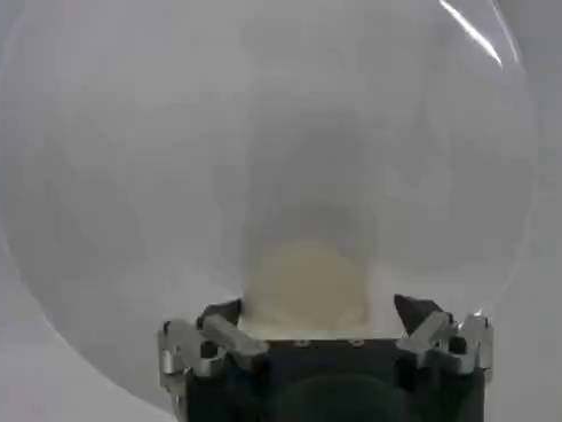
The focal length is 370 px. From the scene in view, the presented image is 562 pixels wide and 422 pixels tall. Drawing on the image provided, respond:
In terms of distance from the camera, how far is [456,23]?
0.715ft

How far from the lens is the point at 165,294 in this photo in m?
0.226

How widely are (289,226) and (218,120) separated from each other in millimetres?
76

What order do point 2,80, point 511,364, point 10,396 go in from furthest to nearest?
point 511,364, point 10,396, point 2,80

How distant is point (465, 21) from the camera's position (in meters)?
0.216

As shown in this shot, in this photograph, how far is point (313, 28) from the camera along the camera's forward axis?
0.724ft

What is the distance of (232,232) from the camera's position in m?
0.230

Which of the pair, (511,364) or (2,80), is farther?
(511,364)

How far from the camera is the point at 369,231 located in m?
0.238

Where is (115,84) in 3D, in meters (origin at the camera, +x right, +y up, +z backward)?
(-0.091, 0.069, -0.209)

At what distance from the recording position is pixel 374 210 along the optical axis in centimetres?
23.8

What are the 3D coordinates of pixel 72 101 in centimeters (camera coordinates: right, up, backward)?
(-11.1, 5.8, -20.5)

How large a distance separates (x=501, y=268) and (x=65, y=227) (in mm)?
273

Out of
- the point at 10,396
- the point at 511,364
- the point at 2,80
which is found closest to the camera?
the point at 2,80

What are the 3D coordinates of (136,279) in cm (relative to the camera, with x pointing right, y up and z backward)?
(-8.4, -4.0, -22.2)

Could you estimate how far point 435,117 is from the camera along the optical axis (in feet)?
0.762

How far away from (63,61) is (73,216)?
8.1 cm

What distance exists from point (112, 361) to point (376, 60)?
236 millimetres

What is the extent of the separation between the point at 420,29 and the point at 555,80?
112 millimetres

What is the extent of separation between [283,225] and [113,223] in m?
0.098

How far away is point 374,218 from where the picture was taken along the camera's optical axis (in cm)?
23.8

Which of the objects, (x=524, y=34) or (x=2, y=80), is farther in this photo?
(x=524, y=34)

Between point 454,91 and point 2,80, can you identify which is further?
point 454,91
